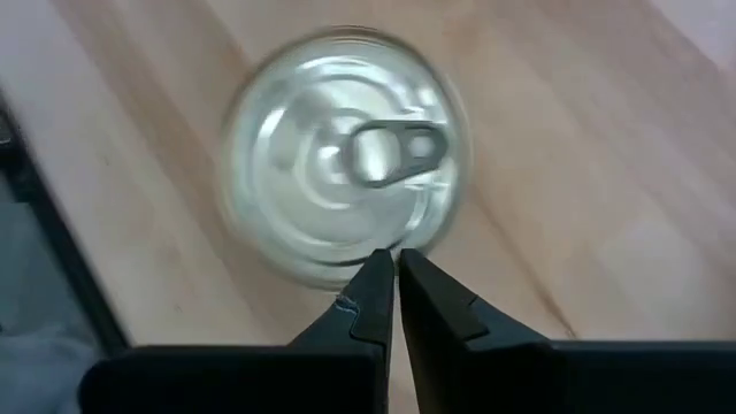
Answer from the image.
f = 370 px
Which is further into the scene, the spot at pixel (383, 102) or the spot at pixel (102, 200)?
The spot at pixel (102, 200).
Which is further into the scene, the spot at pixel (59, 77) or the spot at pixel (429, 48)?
The spot at pixel (59, 77).
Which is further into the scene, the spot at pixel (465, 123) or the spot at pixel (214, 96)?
The spot at pixel (214, 96).
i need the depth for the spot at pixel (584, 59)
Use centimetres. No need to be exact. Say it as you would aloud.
Fourteen centimetres.
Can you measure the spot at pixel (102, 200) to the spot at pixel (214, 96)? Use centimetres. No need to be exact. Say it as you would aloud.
Nine centimetres.
